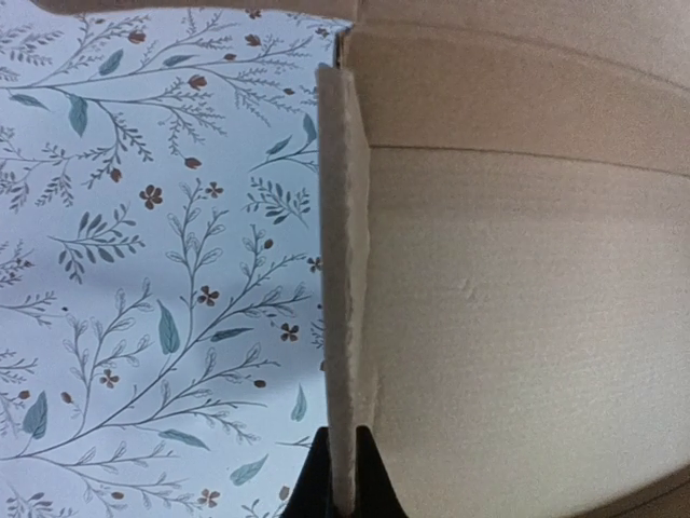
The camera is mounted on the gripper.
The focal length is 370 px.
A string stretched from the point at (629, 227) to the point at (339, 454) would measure 12.9cm.
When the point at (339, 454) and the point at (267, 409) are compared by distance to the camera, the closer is the point at (339, 454).
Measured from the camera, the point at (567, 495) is 11.8cm away.
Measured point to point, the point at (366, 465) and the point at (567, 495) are 12.9cm apart.
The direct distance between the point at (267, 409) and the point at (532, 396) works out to 17.9cm.
